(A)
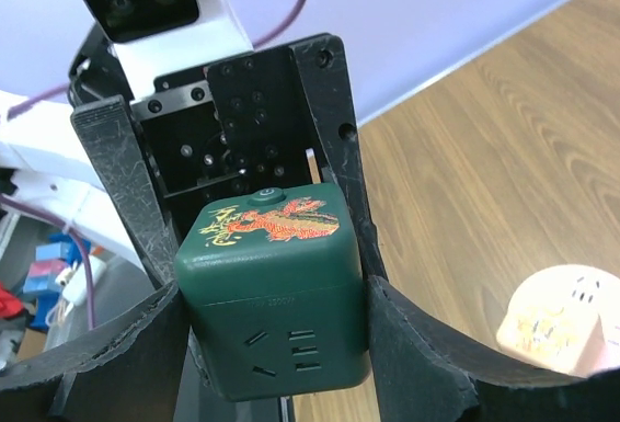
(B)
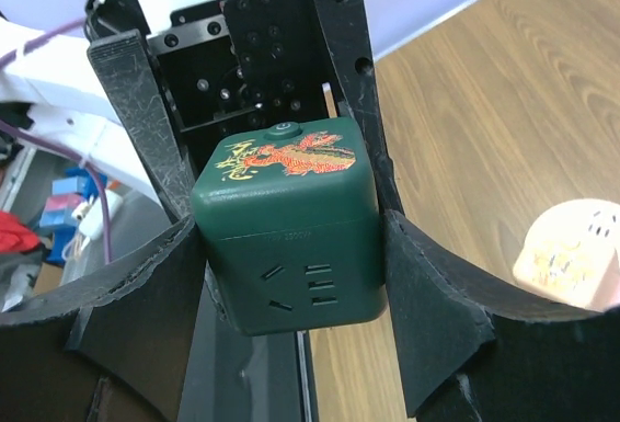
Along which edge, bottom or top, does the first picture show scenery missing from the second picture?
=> top
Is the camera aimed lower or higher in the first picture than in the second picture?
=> higher
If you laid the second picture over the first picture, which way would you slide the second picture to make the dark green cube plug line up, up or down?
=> down
